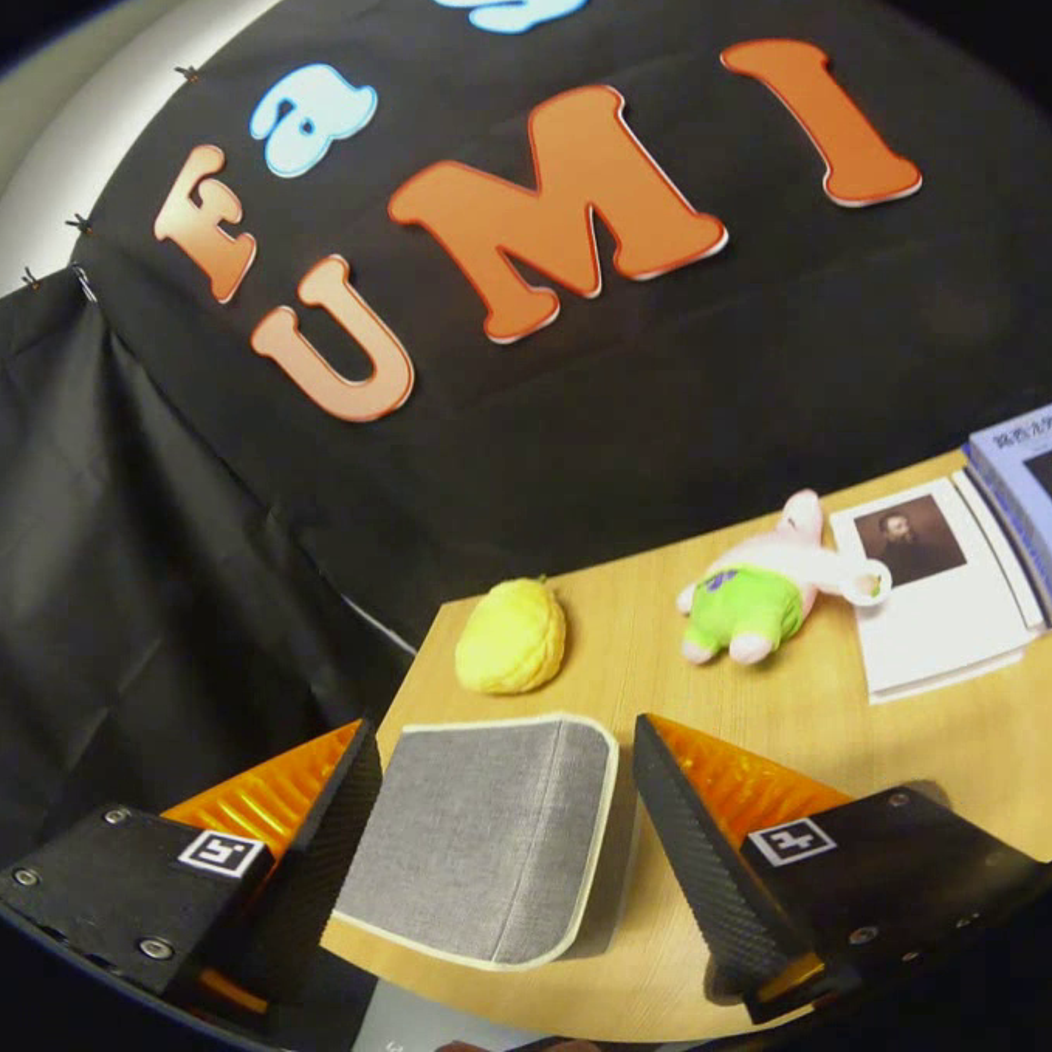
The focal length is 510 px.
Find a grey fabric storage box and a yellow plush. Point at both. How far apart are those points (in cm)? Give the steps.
Grey fabric storage box: at (482, 840), depth ≈ 30.2 cm
Yellow plush: at (512, 637), depth ≈ 61.4 cm
Gap across the image ≈ 10.4 cm
Depth gap = 61.4 − 30.2 = 31.2 cm
Distance = √(gap across the image² + depth gap²) = √(10.4² + 31.2²) = 32.9 cm
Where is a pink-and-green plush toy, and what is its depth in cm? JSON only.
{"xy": [761, 587], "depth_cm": 44.1}
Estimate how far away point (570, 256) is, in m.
0.581
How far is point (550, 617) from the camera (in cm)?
63.9
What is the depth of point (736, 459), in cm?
70.0
